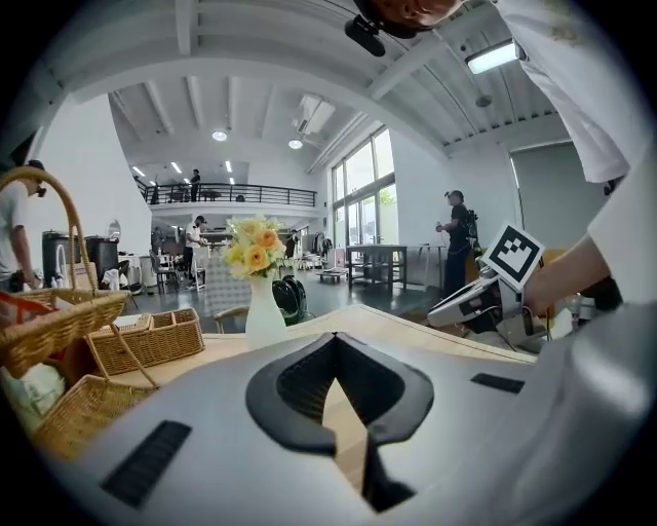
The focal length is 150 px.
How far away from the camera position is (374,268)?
7.632 feet

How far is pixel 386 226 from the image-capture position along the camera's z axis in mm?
4023

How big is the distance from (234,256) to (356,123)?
546.1 cm

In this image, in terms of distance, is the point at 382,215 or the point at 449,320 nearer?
the point at 449,320

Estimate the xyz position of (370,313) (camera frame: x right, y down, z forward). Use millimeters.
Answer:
(157, 215, 580)

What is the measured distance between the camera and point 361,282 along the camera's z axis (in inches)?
111.64

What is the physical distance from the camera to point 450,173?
87.22 inches

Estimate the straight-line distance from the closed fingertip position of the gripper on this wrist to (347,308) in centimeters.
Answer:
56.4

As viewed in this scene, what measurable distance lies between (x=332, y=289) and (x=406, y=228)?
206.2cm

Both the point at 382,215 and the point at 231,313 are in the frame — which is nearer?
the point at 231,313

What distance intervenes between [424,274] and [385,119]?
8.735 ft

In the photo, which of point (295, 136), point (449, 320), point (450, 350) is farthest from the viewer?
point (295, 136)

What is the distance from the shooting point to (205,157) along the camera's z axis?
4206 millimetres

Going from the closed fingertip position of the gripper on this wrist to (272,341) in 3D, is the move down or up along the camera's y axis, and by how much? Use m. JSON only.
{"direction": "down", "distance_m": 0.141}

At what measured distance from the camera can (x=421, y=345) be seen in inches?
13.35

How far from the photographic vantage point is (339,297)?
2351mm

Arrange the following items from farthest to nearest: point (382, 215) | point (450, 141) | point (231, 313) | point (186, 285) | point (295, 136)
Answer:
point (295, 136), point (382, 215), point (186, 285), point (450, 141), point (231, 313)

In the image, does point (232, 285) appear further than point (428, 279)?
No

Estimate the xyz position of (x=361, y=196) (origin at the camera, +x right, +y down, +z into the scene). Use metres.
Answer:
(1.026, -2.031, 4.771)

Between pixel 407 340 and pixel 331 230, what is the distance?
229.57 inches

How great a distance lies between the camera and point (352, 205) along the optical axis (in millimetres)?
5295

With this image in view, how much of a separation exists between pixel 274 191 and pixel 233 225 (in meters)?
6.376

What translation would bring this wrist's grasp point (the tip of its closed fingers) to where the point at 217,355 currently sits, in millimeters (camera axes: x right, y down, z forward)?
(-292, 190, 190)

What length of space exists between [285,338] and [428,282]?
10.024ft

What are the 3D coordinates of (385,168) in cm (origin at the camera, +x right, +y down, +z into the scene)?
(154.9, -253.5, 385.5)

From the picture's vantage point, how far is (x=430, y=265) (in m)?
2.631

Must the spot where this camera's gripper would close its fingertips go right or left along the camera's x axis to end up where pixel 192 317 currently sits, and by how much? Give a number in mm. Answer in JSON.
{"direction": "left", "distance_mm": 408}
